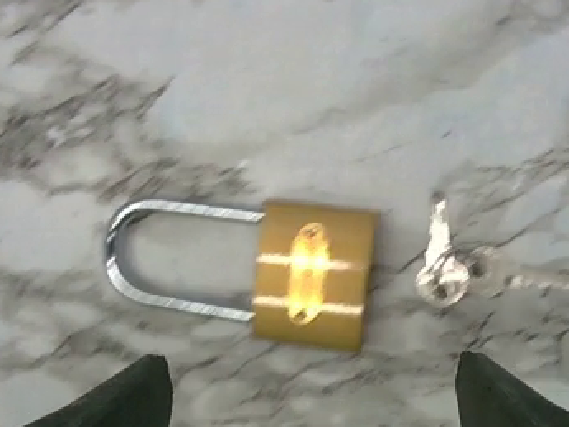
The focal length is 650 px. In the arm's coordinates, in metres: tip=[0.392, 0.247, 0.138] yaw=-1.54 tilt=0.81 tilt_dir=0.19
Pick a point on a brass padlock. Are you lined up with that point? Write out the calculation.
Brass padlock: at (314, 248)
Going straight down, the gripper lands at: (374, 312)
Gap right in the image ~ -0.021 m
Gap up in the image ~ 0.027 m
Image right, in the arm's axes = (cos(yaw), sin(yaw)) = (cos(-1.54), sin(-1.54)) = (0.031, -1.000)
Image up, in the arm's axes = (-sin(yaw), cos(yaw)) = (1.000, 0.031)
Move = gap right * image right + gap up * image up = -0.021 * (0.031, -1.000) + 0.027 * (1.000, 0.031) = (0.026, 0.022) m
Target = tip + move = (0.392, 0.247) + (0.026, 0.022) = (0.418, 0.269) m
Length of the move = sqrt(0.026**2 + 0.022**2) = 0.034 m
Lined up (within 0.02 m)? 0.034 >= 0.02, so no
